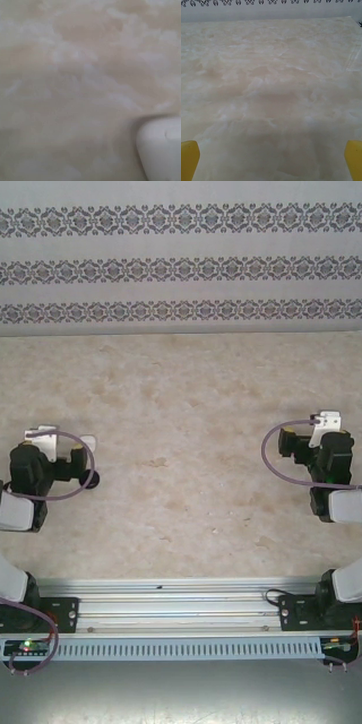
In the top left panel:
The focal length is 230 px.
which one closer to camera, the spot at pixel x=146, y=42 or the spot at pixel x=95, y=102?
Answer: spot at pixel x=95, y=102
I'd like the distance from the camera to the white charging case at x=176, y=155. I need it in cm. Leave out the unit.
Answer: 13.0
Is distance camera to the counter at x=78, y=49 smaller than 10 centimetres?
Answer: No.
The spot at pixel x=21, y=131 is it farther from camera than the spot at pixel x=74, y=85?
Answer: No.
Which of the spot at pixel x=147, y=67 and the spot at pixel x=105, y=24 is at the greater distance from the camera?
Answer: spot at pixel x=105, y=24
I'd like the distance from the camera to the spot at pixel x=160, y=32. I need it in cm. Leave out the unit.
Answer: 22.8
Please estimate how far the white charging case at x=176, y=155 lies from the counter at x=78, y=49. I need it in cm. Leave out the unit.
Answer: 12.7
